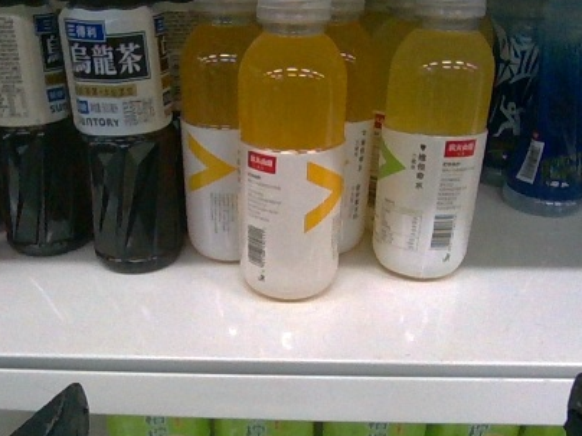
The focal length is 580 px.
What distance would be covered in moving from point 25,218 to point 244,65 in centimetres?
19.9

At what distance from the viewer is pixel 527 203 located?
510mm

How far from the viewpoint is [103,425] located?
22.71 inches

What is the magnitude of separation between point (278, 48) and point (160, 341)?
0.178m

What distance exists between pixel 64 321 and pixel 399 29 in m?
0.276

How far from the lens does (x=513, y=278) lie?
40.5 cm

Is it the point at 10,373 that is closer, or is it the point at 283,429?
the point at 10,373

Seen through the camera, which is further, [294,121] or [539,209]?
[539,209]

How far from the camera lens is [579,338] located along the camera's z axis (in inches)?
13.53

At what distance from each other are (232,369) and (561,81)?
0.348 metres

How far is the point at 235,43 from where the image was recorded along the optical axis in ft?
1.192

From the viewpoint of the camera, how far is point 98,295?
37.3cm

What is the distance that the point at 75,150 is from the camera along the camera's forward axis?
404 millimetres

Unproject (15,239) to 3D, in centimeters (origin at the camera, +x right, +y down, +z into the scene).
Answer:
(-20.1, 1.6, 41.3)

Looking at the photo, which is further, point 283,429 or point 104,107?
point 283,429

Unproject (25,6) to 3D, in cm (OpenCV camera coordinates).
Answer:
(-16.3, -13.0, 35.9)

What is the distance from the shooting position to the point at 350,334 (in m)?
0.340
